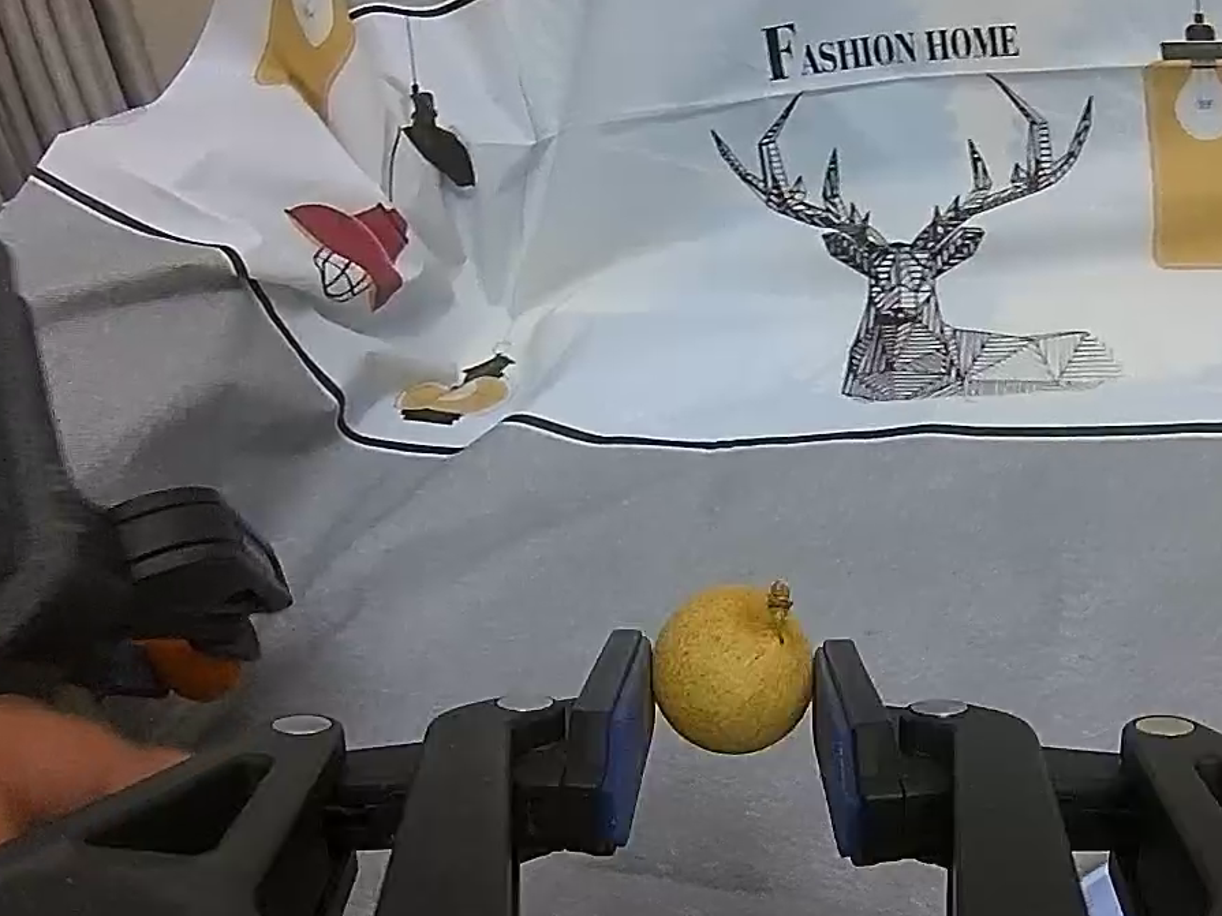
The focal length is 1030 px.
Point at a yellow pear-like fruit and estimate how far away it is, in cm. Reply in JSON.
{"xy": [731, 669], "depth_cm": 13.1}
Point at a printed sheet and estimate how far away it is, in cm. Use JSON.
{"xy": [1017, 189], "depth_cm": 49.7}
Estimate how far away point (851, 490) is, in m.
0.411
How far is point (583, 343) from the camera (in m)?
0.522
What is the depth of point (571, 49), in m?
0.525
